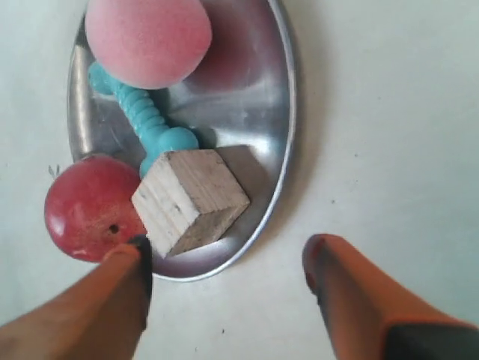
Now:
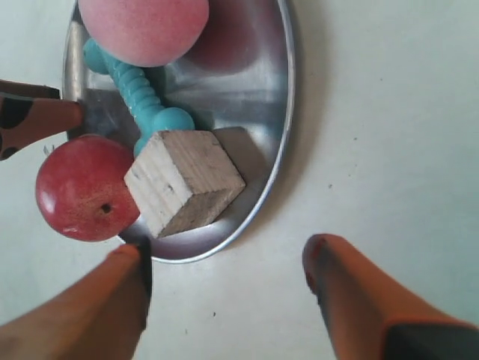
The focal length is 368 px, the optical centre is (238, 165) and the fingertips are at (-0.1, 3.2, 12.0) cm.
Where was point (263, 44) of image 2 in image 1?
[265, 65]
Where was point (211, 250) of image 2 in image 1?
[218, 268]
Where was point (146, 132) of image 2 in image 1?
[151, 152]
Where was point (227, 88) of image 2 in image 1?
[230, 106]
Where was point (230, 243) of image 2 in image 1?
[236, 260]
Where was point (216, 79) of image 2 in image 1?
[218, 97]
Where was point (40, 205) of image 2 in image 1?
[49, 228]
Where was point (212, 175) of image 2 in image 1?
[217, 193]
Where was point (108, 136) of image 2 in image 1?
[113, 155]
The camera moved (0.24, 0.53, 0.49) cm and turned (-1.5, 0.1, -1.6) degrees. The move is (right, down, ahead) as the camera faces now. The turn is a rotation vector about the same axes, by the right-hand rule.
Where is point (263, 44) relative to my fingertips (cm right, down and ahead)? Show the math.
In image 1: (265, 65)
Lens distortion: small
With the camera's turn undone = (265, 65) rotated by (1.5, -0.1, 1.6) degrees = (267, 55)
Disparity in y = 55 - 44 = 11 px
Pixels from centre = 55 - 165 = -110 px
Depth = (focal length * move down - pixels from centre * move ahead) / disparity = (368 * 0.53 - (-110) * 0.49) / 11 = (195.04 - (-53.9)) / 11 = 248.94 / 11 = 22.6 cm
Right of the camera = (x - centre x) * depth / focal length = (263 - 238) * 22.6 / 368 = 1.5 cm
Down from the camera = (y - centre y) * depth / focal length = (44 - 165) * 22.6 / 368 = -7.4 cm
Offset = (right, down, depth) - fingertips = (1.5, -7.4, 22.6) - (-0.1, 3.2, 12.0) = (1.6, -10.6, 10.6) cm
If I closed now, would that point be between the fingertips? no
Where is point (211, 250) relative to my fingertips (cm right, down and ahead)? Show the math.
In image 1: (218, 268)
Lens distortion: small
With the camera's turn undone = (218, 268) rotated by (1.5, -0.1, 1.6) degrees = (215, 257)
Disparity in y = 257 - 250 = 7 px, too small to triangulate
Depth by eye ≈ 25.4 cm
Right of the camera = (x - centre x) * depth / focal length = (211 - 238) * 25.4 / 368 = -1.9 cm
Down from the camera = (y - centre y) * depth / focal length = (250 - 165) * 25.4 / 368 = 5.9 cm
Offset = (right, down, depth) - fingertips = (-1.9, 5.9, 25.4) - (-0.1, 3.2, 12.0) = (-1.8, 2.7, 13.4) cm
If I closed now, would that point be between the fingertips? no
